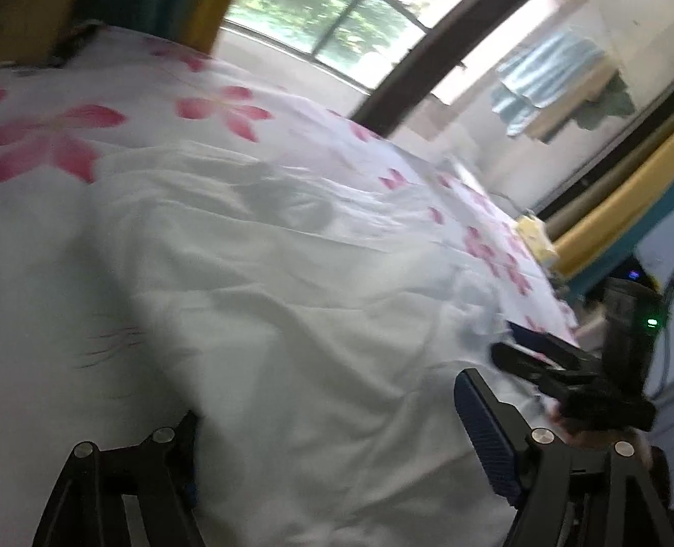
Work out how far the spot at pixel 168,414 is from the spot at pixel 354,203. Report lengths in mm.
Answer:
213 mm
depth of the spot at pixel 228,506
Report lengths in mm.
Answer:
74 mm
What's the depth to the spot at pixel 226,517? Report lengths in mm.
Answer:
72 mm
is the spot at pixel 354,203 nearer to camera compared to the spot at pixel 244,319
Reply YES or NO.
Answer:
NO
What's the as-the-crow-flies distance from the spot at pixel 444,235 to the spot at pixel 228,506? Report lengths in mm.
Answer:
358 mm
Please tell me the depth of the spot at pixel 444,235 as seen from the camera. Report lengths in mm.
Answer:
367 mm
